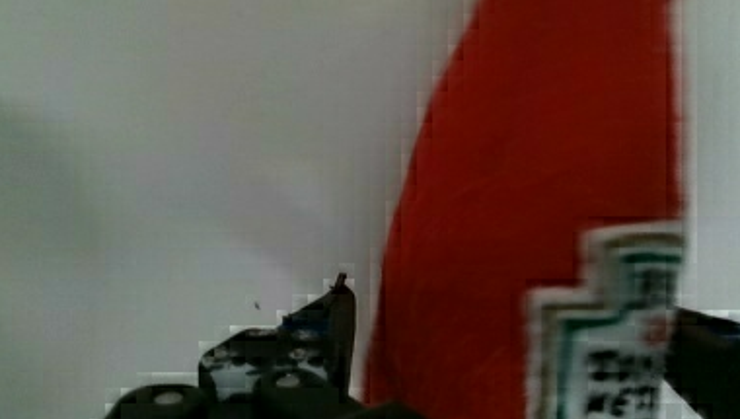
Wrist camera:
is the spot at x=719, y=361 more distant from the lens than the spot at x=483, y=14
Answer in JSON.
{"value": false}
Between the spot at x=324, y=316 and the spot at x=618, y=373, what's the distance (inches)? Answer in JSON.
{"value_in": 2.9}
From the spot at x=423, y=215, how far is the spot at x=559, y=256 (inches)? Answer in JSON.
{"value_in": 1.5}
